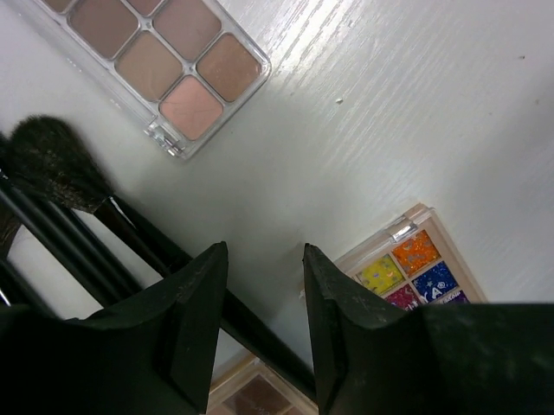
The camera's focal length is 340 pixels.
Input: Straight-line distance, the long palette @ (164,60) to the surface at (164,185)?
Output: The real-world distance between the long palette @ (164,60) and the surface at (164,185) is approximately 0.049 meters.
Input: Tell me the distance from the camera to the long palette @ (164,60).
Output: Measured from the camera, the long palette @ (164,60) is 0.129 meters away.
Input: how far is the multicoloured palette @ (415,268) from the surface at (265,159) in real life
Output: Straight-line distance, the surface at (265,159) to the multicoloured palette @ (415,268): 0.086 meters.
Input: Where along the depth axis is the surface at (8,108), counting from the camera?
Output: The surface at (8,108) lies at roughly 0.130 meters from the camera.
